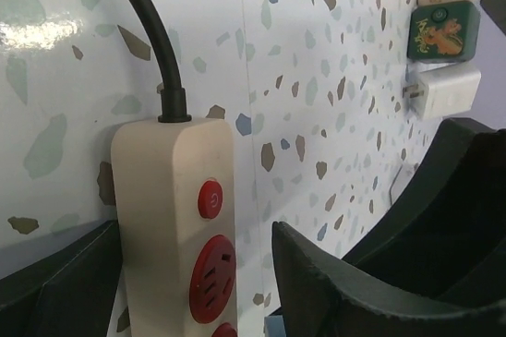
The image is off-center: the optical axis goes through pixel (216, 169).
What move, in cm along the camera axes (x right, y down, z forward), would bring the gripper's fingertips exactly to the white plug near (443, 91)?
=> 25.7, -10.9, 24.2
